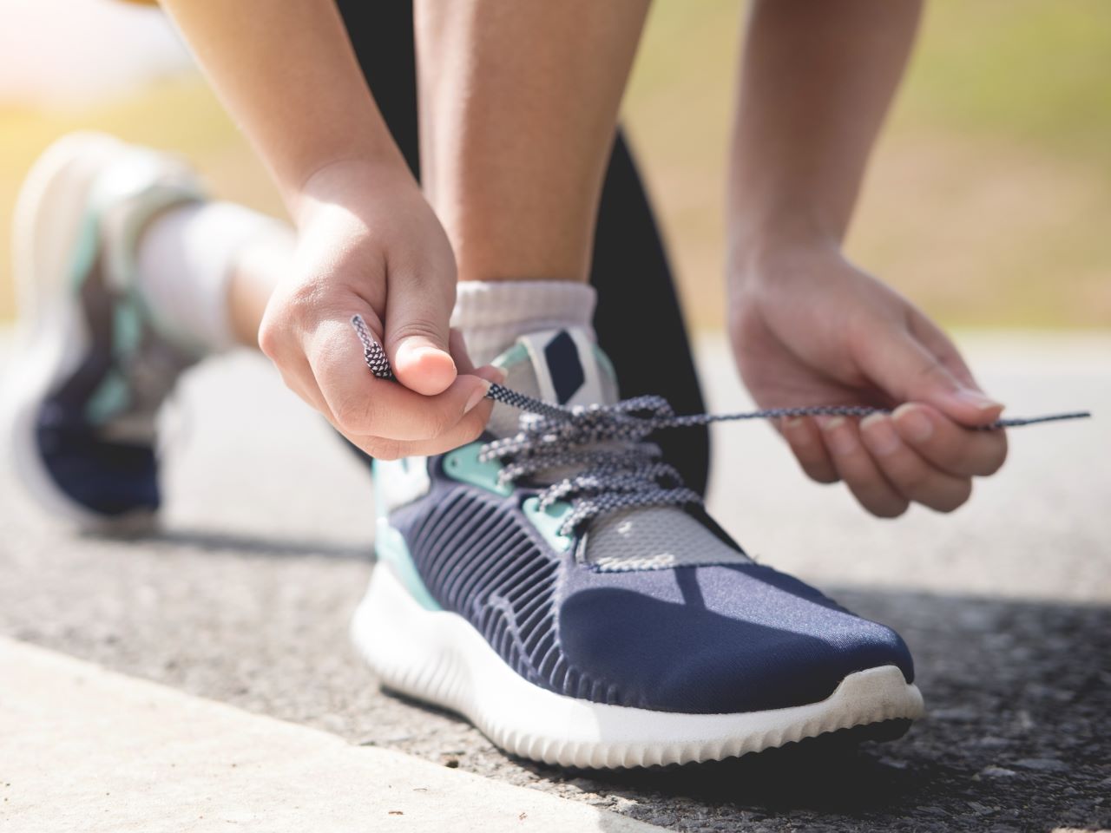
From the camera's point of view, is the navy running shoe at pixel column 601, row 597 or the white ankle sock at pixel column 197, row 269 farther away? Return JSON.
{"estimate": "white ankle sock"}
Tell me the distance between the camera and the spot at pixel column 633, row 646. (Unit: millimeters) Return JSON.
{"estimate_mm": 674}
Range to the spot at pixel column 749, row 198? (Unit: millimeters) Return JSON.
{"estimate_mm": 937}
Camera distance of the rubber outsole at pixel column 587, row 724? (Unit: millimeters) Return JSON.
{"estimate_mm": 670}
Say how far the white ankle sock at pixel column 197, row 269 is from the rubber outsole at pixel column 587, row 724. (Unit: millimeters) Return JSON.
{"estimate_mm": 523}
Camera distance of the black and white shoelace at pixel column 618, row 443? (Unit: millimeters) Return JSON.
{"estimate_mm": 764}
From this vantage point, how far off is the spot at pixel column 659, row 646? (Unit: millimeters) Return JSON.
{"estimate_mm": 670}
